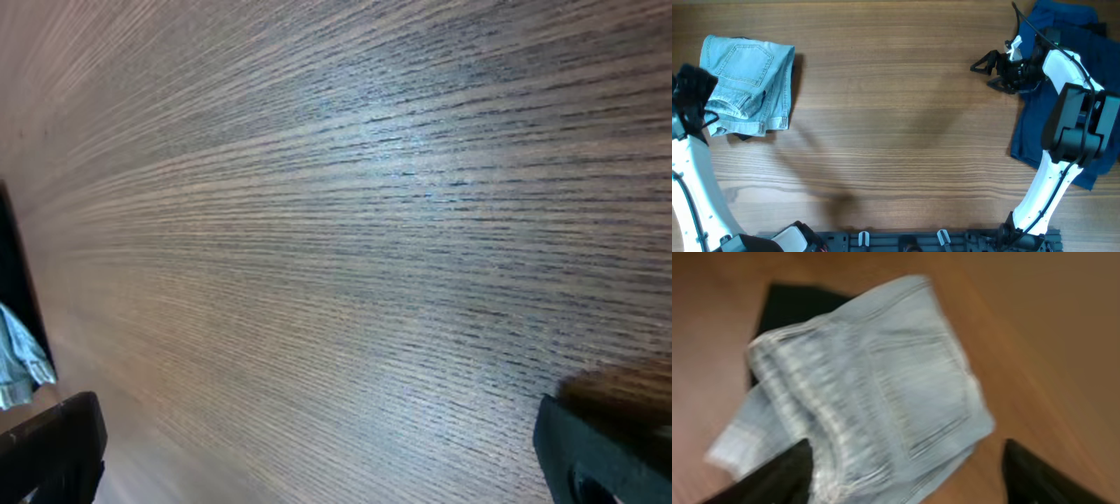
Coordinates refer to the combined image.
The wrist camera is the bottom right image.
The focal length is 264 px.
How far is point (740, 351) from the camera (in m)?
0.31
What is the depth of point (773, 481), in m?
0.07
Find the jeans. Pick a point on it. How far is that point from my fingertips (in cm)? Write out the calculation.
Where the fingertips would meet: at (907, 452), depth ≈ 9.5 cm
Jeans: at (885, 391), depth ≈ 30.1 cm
Forward = object depth − fingertip depth = 30.1 − 9.5 = 20.6 cm
Right of the fingertips ≈ -2.8 cm
Down from the fingertips ≈ 0.3 cm
Straight-line distance = √(forward² + right² + down²) = √(20.6² + (-2.8)² + 0.3²) = 20.8 cm
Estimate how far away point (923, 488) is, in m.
0.32
